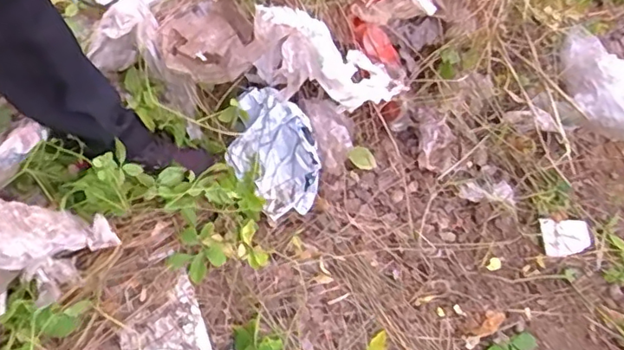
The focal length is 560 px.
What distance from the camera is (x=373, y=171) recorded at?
0.975 meters

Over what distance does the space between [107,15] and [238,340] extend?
54.6cm

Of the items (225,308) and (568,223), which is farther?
(568,223)

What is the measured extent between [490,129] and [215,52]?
503 mm

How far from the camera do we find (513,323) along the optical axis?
931mm

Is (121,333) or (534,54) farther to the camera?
(534,54)

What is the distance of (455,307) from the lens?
930 mm

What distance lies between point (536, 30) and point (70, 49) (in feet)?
2.648

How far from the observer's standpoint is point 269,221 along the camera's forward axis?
93.1 centimetres

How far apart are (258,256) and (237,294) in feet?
0.375

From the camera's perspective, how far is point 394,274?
928mm

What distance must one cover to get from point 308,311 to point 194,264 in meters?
0.204

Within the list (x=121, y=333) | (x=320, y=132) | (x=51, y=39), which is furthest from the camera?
(x=320, y=132)

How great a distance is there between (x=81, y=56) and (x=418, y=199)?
23.08 inches

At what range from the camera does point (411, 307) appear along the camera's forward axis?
2.968ft

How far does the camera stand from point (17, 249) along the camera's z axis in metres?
0.773

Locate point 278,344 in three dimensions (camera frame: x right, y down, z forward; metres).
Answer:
(-0.050, 0.256, 0.846)

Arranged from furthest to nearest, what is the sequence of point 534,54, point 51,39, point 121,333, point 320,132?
point 534,54, point 320,132, point 121,333, point 51,39

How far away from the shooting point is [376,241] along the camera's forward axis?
939 mm

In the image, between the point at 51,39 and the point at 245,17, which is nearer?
the point at 51,39

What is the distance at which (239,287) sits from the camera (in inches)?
34.78

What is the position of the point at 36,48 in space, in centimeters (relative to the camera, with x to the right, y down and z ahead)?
(-33.1, -15.3, 67.4)

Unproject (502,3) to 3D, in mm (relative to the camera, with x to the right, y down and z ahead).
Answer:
(299, -271, 882)
